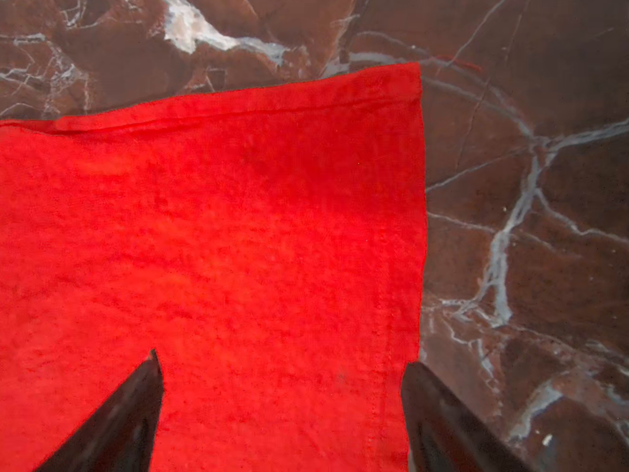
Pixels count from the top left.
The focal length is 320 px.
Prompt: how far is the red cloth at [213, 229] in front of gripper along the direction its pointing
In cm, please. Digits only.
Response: 7.5

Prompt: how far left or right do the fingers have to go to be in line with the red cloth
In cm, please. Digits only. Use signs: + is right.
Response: -3.2

